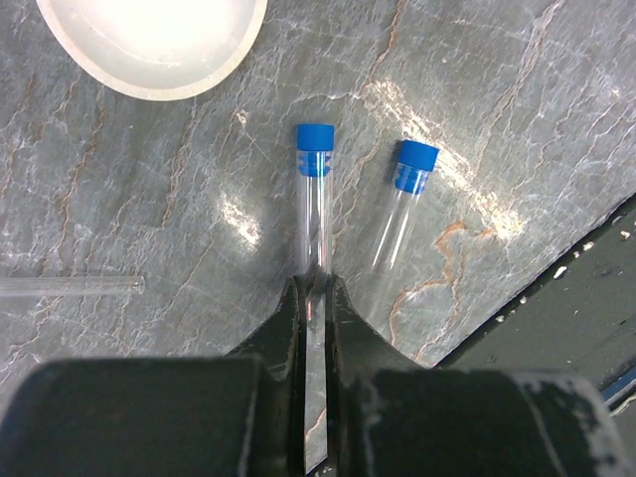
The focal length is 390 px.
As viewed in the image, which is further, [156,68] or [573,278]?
[573,278]

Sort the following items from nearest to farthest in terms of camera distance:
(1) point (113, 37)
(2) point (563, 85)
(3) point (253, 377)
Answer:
(3) point (253, 377)
(1) point (113, 37)
(2) point (563, 85)

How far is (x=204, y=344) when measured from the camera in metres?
0.158

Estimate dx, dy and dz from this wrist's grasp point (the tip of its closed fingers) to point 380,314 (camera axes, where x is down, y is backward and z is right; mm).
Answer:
(11, -7, 24)

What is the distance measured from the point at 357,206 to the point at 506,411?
11.8 centimetres

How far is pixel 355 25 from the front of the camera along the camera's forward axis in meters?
0.130

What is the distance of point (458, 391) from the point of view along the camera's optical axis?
0.032 m

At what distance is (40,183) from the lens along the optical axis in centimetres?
14.0

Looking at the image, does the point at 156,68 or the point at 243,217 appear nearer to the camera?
the point at 156,68

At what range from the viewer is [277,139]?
139mm

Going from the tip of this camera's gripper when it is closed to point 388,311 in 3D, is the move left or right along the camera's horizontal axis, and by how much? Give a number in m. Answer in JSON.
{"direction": "right", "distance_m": 0.028}

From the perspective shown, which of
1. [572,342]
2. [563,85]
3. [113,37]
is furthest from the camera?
[572,342]

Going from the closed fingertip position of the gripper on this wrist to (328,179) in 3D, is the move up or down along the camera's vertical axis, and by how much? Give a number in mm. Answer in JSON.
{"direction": "up", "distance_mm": 40}

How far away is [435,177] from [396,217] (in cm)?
2.1

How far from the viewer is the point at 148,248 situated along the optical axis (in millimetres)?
147

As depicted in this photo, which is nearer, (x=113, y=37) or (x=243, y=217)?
(x=113, y=37)

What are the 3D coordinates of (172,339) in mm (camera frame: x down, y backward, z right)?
(40, -157, -61)

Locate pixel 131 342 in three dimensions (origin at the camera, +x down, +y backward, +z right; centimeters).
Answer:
(4.1, -15.6, -7.8)

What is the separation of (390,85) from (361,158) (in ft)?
0.088

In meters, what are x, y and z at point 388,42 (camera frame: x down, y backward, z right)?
(-0.068, -0.132, 0.022)

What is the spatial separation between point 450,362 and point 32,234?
172 millimetres

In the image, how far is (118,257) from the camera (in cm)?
14.8

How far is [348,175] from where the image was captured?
0.143 m

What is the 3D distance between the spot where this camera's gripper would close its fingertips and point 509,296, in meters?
0.077

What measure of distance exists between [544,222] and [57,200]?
7.22 inches

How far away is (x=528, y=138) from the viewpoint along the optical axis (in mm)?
141

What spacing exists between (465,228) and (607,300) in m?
0.068
